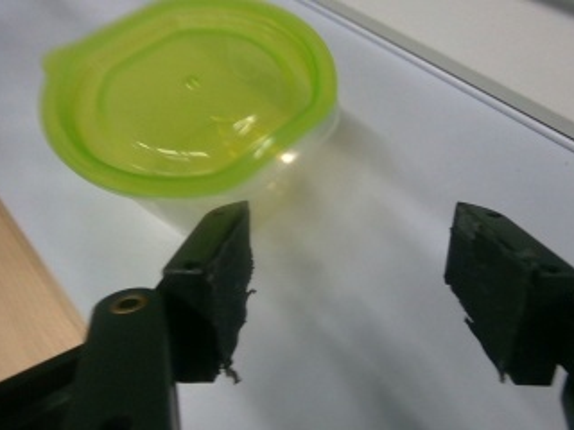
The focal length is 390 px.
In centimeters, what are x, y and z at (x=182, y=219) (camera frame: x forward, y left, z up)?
(18.8, 4.9, -0.2)

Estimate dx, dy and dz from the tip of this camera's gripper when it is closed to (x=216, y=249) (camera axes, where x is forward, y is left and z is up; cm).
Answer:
(-3.4, 3.0, 0.0)

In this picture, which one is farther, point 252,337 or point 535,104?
point 535,104

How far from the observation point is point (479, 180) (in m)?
0.19

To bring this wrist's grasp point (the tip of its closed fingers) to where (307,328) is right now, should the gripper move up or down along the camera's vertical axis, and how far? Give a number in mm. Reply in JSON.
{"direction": "down", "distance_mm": 39}

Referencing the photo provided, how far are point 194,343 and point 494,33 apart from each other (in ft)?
0.80

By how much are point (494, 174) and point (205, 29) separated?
0.15 metres

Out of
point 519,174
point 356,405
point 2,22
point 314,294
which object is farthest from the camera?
point 2,22

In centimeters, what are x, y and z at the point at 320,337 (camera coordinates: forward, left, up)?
(15.4, -1.3, -4.9)

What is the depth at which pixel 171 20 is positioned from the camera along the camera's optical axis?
0.17 meters

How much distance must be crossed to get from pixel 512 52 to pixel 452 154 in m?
0.08

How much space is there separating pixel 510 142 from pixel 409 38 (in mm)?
86

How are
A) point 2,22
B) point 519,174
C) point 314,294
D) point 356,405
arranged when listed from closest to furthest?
point 356,405 < point 314,294 < point 519,174 < point 2,22

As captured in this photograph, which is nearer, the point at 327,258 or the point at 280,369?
the point at 280,369

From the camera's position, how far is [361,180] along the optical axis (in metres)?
0.19

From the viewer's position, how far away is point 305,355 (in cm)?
15.1

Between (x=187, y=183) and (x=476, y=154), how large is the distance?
144 mm

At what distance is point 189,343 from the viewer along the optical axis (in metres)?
0.07

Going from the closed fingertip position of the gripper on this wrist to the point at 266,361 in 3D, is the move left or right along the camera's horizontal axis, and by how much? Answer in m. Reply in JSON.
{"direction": "left", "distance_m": 0.024}

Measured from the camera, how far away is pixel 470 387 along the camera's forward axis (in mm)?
140

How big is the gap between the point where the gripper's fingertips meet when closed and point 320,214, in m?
0.07

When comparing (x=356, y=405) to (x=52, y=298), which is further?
(x=52, y=298)

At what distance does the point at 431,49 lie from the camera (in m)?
0.22

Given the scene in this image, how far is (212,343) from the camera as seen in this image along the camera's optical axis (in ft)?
0.23

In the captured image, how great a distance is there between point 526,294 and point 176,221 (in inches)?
6.08

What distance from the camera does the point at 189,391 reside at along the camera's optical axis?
0.15m

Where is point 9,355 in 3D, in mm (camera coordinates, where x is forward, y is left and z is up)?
(181, 123, -63)
